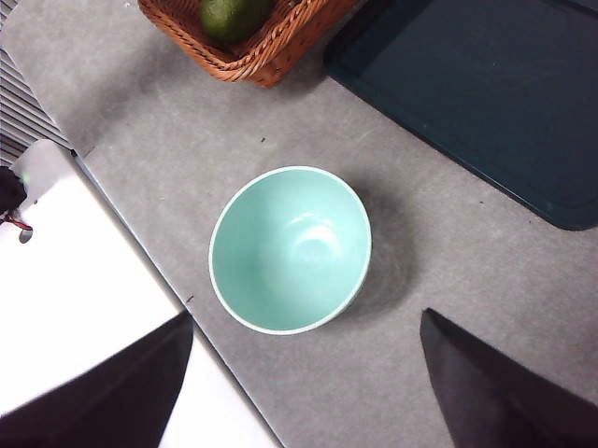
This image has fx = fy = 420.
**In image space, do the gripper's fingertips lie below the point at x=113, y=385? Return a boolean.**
False.

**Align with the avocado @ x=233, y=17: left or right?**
Left.

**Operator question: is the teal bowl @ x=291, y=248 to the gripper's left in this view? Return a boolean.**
True

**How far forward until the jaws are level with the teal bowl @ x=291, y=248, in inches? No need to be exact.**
It's 9 inches.

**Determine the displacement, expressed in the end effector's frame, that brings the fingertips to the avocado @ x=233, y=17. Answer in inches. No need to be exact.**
The gripper should go 3 inches left, 4 inches up and 14 inches forward.

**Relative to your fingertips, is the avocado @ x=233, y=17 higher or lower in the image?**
In the image, the avocado @ x=233, y=17 appears higher than the fingertips.

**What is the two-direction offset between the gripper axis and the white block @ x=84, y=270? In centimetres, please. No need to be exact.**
Go 22 centimetres left and 12 centimetres down.

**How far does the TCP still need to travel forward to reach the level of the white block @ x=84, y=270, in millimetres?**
Still 271 millimetres.

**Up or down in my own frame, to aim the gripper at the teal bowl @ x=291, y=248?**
The gripper should go down.

